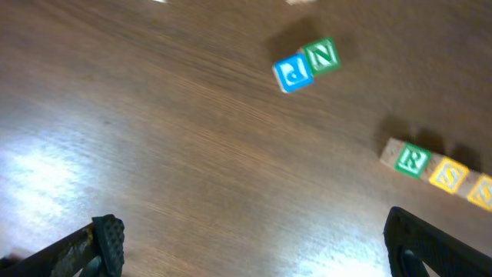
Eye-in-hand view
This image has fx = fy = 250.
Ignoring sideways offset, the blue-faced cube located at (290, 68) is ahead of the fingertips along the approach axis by 185 mm.
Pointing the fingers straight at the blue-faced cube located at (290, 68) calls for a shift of 45 mm to the right and 25 mm up.
